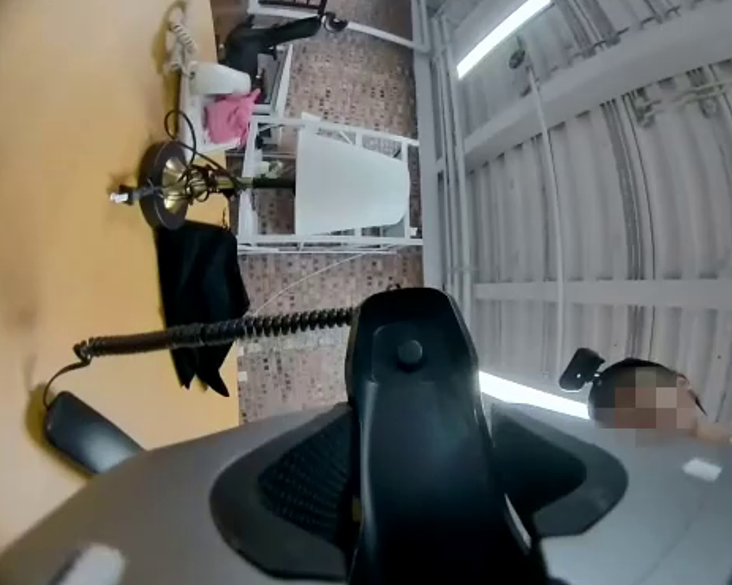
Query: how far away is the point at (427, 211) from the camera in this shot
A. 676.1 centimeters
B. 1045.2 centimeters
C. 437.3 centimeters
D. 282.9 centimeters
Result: D
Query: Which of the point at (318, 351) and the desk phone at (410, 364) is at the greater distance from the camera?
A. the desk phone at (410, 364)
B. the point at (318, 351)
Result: B
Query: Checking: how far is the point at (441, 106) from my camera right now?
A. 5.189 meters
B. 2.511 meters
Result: B
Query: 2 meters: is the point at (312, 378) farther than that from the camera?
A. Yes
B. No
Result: A
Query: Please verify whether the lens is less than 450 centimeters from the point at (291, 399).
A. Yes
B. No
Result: A
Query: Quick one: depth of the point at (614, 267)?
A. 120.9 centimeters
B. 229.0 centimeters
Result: A
